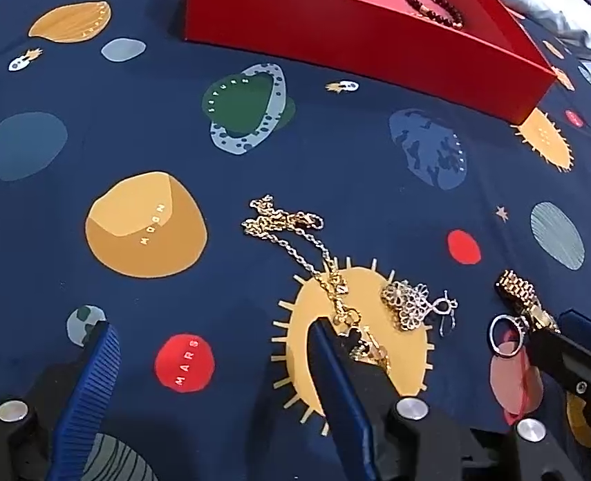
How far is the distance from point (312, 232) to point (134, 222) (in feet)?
0.233

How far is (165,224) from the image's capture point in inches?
6.14

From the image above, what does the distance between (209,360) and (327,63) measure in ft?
0.591

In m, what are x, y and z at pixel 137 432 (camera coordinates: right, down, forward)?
(-0.046, 0.060, 0.116)

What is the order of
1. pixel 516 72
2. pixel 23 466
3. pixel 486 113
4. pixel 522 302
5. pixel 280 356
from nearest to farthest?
pixel 23 466, pixel 280 356, pixel 522 302, pixel 516 72, pixel 486 113

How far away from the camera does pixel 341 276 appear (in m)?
0.168

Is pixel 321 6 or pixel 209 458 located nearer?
pixel 209 458

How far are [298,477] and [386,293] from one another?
0.079 meters

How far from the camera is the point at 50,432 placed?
6.6 centimetres

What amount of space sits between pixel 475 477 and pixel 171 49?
0.233 metres

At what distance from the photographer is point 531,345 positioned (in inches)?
6.93

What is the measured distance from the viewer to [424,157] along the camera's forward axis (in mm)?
219

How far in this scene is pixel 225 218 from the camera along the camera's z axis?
16.5 centimetres

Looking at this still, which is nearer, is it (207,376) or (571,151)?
(207,376)

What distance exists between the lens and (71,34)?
0.201m

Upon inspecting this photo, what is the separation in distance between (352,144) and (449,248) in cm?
6.9

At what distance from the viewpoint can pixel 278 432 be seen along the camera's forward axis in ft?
0.425

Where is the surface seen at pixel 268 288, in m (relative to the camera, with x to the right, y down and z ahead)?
(-0.010, 0.018, 0.155)

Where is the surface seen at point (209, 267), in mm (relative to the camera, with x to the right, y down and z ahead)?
(-31, 10, 152)

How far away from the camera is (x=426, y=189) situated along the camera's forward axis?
0.681 feet

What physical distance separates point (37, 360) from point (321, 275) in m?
0.108

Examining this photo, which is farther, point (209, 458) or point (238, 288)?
point (238, 288)

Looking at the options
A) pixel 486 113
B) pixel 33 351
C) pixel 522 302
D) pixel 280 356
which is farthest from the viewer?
pixel 486 113
